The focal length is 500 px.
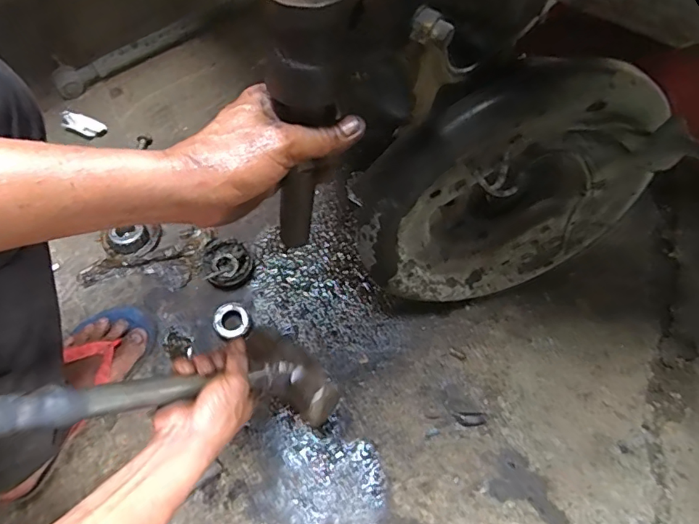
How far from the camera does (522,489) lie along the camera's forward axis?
24.16 inches

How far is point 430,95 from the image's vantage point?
432 millimetres

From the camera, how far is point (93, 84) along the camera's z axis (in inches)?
32.56

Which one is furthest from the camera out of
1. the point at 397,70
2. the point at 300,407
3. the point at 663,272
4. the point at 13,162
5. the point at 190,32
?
the point at 190,32

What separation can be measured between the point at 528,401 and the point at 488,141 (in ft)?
1.213

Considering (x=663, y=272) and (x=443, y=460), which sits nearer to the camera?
(x=443, y=460)

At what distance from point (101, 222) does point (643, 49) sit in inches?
27.44

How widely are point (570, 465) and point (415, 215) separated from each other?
371 millimetres

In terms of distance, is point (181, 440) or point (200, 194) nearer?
point (200, 194)

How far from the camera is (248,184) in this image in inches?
12.04

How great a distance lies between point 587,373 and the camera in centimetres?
67.8

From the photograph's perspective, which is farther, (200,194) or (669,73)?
(669,73)

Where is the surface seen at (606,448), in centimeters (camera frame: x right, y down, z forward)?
(31.7, 23.2, 63.9)

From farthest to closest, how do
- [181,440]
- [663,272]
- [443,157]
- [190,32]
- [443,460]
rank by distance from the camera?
[190,32], [663,272], [443,460], [443,157], [181,440]

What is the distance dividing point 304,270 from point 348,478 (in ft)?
0.934

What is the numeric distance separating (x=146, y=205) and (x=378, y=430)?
45.5 cm

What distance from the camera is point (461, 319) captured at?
701 mm

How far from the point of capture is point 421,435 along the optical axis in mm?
635

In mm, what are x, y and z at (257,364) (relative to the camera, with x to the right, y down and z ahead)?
(-99, 110, 524)

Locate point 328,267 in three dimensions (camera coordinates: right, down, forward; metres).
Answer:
(-0.032, 0.009, 0.727)

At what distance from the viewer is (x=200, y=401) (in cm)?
43.3

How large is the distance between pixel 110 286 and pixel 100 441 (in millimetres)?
213

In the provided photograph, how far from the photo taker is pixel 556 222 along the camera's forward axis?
0.624 meters
